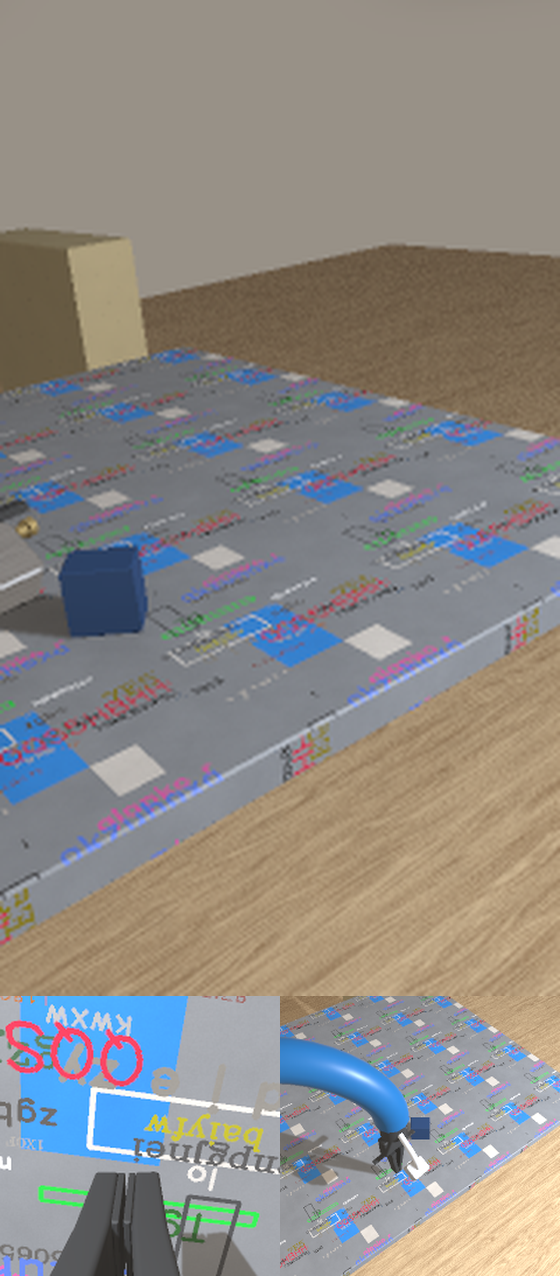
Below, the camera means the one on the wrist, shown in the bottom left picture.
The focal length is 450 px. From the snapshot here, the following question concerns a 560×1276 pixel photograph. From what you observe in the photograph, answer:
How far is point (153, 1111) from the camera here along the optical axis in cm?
15.3

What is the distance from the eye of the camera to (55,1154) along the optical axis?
0.16 metres

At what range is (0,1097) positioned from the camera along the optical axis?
15.4 cm

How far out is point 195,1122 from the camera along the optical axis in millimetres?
155

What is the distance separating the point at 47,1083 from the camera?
15.1 cm

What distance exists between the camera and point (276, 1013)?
5.32 inches

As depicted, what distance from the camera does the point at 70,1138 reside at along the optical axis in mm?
161

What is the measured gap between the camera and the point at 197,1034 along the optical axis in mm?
140
